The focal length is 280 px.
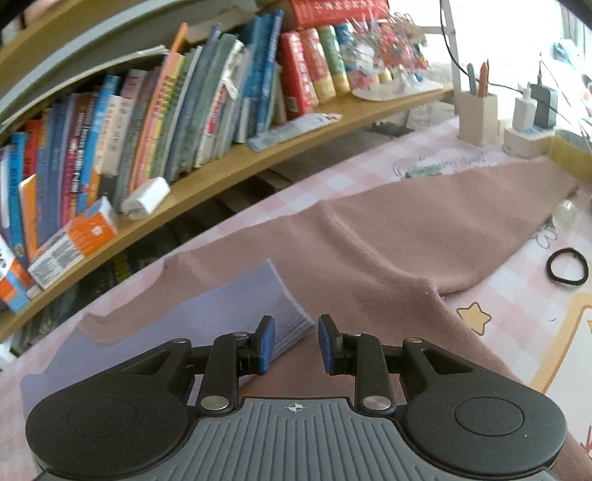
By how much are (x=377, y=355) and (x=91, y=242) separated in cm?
33.8

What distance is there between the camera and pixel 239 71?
30.3cm

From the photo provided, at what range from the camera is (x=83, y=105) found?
0.22 meters

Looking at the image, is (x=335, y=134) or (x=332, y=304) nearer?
(x=332, y=304)

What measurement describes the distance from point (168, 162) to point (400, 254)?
0.30 meters

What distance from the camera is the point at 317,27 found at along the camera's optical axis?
354 mm

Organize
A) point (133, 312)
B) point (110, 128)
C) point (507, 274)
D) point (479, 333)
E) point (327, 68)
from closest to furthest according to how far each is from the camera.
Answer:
point (479, 333), point (507, 274), point (133, 312), point (110, 128), point (327, 68)

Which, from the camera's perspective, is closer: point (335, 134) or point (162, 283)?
point (162, 283)

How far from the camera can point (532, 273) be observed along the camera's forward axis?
157mm

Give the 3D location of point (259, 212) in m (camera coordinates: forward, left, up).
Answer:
(0.302, 0.041, 0.047)

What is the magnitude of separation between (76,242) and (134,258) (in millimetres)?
162

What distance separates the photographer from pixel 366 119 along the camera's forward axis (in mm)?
351

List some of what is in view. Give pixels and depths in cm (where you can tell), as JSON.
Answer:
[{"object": "black hair tie", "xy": [568, 266]}, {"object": "pen holder", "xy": [477, 114], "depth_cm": 27.9}, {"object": "sweater", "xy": [388, 259], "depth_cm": 20.0}, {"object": "worktop", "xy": [518, 322], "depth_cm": 13.7}, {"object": "wooden shelf", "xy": [221, 173], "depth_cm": 32.0}]

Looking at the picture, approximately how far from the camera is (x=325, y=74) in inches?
16.17

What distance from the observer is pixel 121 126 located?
0.27 meters

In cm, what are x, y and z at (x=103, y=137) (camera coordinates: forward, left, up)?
(26.1, 24.3, 14.8)

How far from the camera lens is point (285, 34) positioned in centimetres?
29.0

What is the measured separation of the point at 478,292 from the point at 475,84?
277 mm
